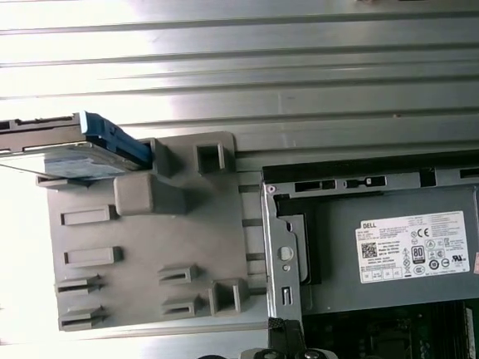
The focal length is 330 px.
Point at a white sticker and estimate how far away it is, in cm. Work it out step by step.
Pixel: (418, 245)
Edge pixels: (358, 253), (466, 240)
Size in pixels = sqrt((466 - 358)^2 + (253 - 240)^2) = 109 px
Physical size ≈ 7.7 cm
Depth = focal length * physical size / size in pixels = 330 * 7.7 / 109 = 23.3 cm
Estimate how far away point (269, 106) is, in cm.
38.6
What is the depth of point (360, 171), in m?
0.216
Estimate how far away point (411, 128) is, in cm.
38.8
